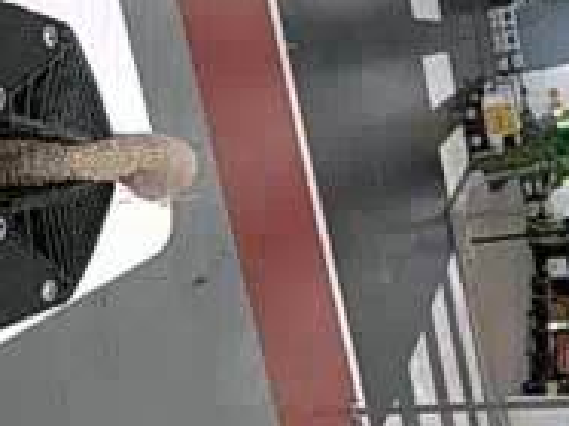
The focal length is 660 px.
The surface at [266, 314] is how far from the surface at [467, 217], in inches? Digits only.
180.8

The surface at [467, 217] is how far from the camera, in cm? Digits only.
677.9

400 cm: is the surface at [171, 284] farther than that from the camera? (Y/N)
N

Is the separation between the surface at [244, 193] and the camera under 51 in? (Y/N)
N

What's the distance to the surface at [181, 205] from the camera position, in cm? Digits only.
215.9

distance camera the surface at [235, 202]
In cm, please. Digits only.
251.2

